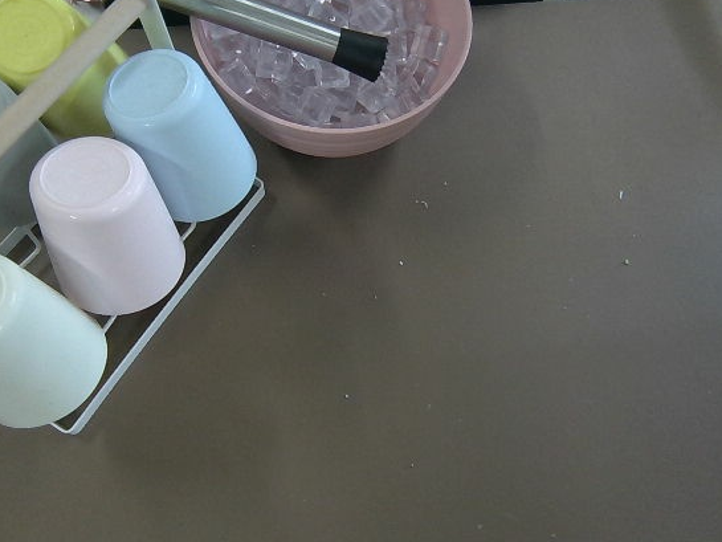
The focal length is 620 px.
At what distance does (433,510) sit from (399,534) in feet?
0.093

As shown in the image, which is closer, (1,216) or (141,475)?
(1,216)

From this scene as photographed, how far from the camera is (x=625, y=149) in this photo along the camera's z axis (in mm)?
530

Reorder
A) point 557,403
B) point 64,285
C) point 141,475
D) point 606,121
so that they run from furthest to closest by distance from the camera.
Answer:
point 606,121
point 557,403
point 141,475
point 64,285

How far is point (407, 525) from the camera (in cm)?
41.5

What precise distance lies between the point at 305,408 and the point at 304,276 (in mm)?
100

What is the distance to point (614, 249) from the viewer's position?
19.57 inches

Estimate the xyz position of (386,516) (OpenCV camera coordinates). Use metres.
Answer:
(0.017, 0.167, 0.416)

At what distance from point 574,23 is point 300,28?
28.9 centimetres

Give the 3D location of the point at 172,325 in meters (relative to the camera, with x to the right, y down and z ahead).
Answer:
(-0.138, 0.040, 0.451)

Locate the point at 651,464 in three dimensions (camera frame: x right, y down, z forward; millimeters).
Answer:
(208, 139, 440)

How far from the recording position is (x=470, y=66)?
548mm

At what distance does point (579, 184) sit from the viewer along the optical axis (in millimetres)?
515

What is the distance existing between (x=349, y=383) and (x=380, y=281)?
0.270 feet

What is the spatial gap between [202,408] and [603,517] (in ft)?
0.951

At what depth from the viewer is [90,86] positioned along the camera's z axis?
0.363 meters

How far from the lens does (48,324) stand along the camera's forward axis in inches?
11.96

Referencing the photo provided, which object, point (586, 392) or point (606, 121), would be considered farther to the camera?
point (606, 121)

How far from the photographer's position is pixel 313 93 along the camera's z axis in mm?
460

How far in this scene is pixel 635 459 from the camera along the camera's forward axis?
1.447ft

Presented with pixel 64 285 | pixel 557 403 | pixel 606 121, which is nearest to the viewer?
pixel 64 285

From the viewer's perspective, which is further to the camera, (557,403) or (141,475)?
(557,403)

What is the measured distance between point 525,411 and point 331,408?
140 millimetres
